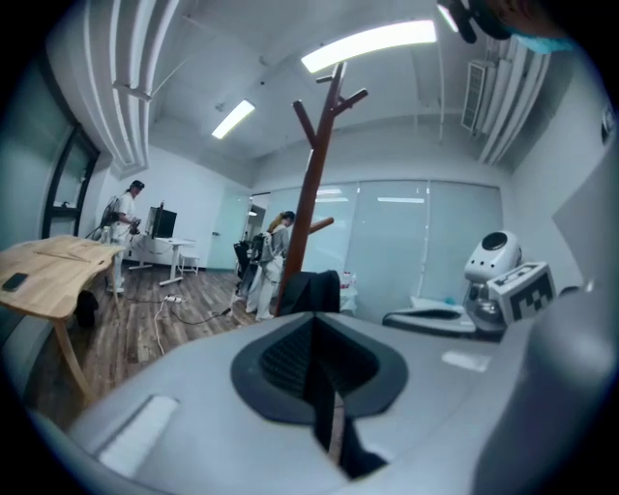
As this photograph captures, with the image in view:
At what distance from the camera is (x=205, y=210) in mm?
3143

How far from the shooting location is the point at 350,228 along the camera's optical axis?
2343 mm

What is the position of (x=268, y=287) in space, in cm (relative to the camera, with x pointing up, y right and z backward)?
(-62.7, -60.5, -197.1)

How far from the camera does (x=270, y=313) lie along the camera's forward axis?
6.953 feet

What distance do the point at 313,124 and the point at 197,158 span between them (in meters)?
2.882

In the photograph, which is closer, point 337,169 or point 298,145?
point 337,169

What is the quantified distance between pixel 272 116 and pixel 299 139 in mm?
819

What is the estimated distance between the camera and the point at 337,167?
2.642 m

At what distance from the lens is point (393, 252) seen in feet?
6.366

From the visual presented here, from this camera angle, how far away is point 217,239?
11.319ft

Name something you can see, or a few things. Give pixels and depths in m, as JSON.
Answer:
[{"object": "black cloth", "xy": [312, 290], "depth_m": 0.198}]

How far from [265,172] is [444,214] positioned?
4216 millimetres

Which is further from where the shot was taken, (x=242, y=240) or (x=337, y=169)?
(x=242, y=240)

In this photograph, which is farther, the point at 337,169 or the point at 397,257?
the point at 337,169

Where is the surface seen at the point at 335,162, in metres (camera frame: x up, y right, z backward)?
(1.606, 0.475, -2.677)

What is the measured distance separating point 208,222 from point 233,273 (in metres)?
1.563

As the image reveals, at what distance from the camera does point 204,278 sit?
287.4cm

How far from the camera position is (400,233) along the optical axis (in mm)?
1919
